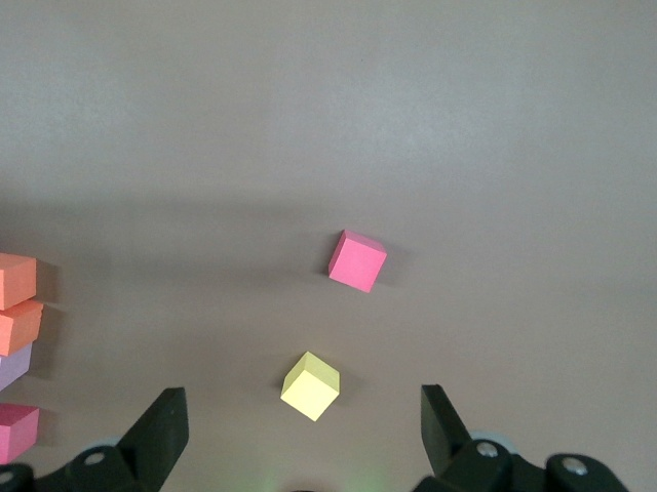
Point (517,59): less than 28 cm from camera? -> no
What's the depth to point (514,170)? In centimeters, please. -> 55.5 cm
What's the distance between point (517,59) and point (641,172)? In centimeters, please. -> 23.9 cm
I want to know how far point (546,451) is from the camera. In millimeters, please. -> 656 mm
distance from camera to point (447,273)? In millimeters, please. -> 589 mm
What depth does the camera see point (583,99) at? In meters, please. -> 0.533 m
